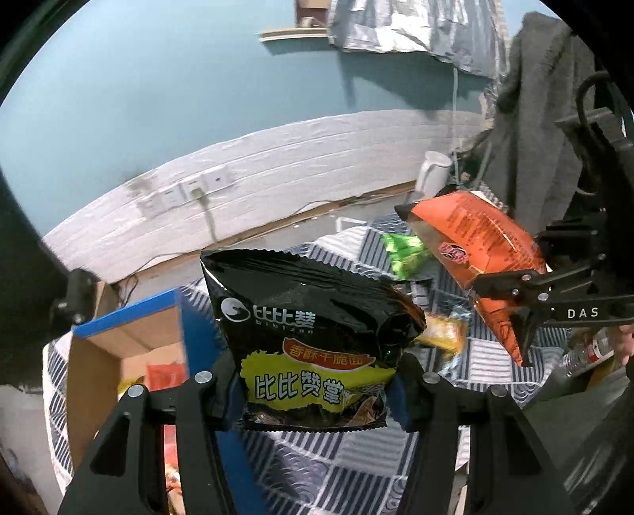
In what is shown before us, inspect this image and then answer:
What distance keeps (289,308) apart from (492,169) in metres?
0.672

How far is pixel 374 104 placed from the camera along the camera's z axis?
711mm

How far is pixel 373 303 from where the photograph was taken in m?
0.078

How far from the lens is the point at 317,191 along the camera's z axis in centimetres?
93.3

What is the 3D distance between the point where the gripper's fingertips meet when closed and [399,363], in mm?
56

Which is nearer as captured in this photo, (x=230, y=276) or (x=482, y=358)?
(x=230, y=276)

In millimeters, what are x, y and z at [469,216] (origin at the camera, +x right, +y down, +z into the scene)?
(113, -37, 150)

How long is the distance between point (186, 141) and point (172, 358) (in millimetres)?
612

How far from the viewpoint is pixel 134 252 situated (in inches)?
30.20

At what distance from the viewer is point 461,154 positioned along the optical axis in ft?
3.308

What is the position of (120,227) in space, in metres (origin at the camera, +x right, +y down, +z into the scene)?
(-0.708, -0.143, 0.666)

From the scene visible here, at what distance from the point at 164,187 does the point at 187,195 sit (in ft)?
0.297

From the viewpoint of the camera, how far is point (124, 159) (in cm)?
52.0

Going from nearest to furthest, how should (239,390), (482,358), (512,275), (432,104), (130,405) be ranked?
(130,405) → (239,390) → (512,275) → (482,358) → (432,104)

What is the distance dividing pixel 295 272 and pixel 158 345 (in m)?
0.355

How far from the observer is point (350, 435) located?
232mm

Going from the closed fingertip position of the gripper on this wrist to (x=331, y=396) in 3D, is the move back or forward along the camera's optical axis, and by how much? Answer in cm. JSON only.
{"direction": "back", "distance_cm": 4.8}

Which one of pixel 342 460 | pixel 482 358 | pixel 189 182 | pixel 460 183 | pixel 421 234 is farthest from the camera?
pixel 460 183

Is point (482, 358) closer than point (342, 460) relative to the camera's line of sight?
No

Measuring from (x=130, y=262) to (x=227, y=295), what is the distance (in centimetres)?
101.8

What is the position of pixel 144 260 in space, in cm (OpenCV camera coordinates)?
(-69.7, -2.8, 81.2)

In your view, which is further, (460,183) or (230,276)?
(460,183)

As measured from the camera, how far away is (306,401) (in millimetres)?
83

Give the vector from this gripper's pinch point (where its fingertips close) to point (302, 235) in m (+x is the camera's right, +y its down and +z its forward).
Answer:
(-0.049, -0.157, 0.824)

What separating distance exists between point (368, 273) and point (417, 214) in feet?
0.726

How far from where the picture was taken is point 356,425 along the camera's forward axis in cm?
8.8

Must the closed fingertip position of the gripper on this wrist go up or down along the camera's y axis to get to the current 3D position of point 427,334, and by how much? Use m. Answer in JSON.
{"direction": "down", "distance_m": 0.051}
